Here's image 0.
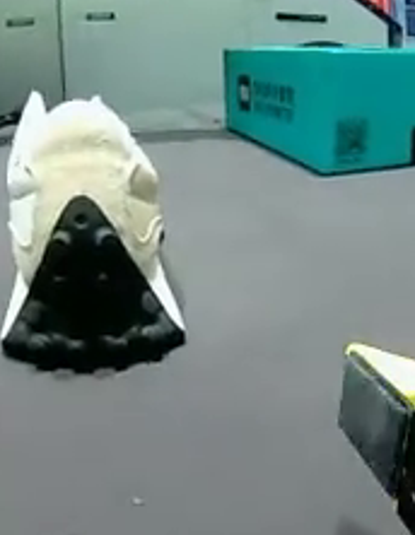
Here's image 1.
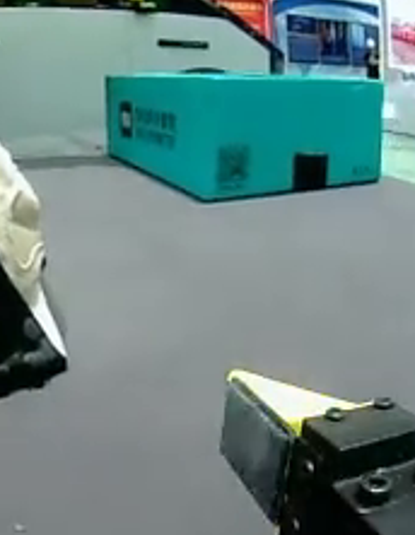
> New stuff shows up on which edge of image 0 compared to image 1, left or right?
Left
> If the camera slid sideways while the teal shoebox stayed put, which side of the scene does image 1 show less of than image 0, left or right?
Left
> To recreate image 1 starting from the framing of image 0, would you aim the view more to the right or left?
Right
